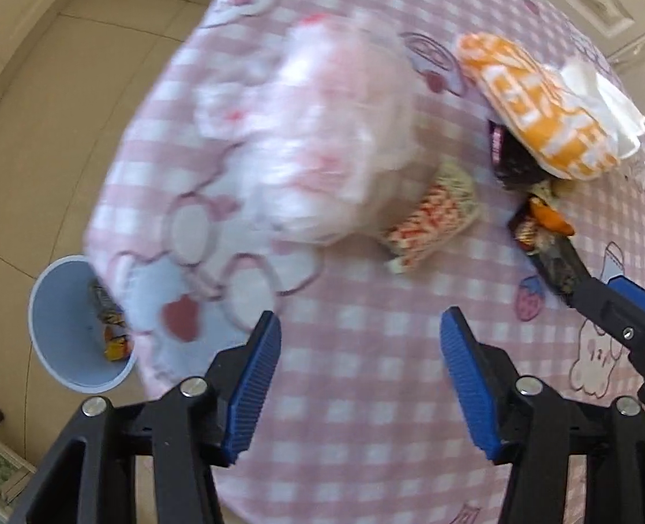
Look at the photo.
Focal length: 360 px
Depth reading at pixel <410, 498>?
168 millimeters
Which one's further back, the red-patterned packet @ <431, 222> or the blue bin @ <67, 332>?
the blue bin
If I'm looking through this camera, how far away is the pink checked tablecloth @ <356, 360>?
171 millimeters
